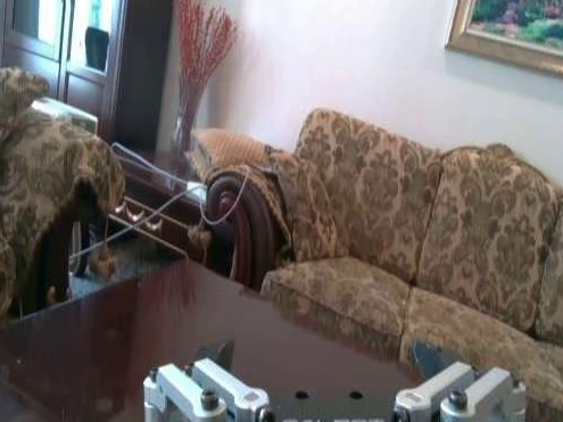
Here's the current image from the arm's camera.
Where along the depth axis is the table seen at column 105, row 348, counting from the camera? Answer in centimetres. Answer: around 62.3 centimetres
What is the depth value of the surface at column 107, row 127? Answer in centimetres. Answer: around 230.1 centimetres
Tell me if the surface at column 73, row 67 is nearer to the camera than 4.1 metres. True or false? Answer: true
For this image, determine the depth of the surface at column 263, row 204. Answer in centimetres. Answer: around 143.2 centimetres
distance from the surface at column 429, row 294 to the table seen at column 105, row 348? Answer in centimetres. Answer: around 138.1 centimetres
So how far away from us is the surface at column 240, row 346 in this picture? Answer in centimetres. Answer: around 73.7 centimetres
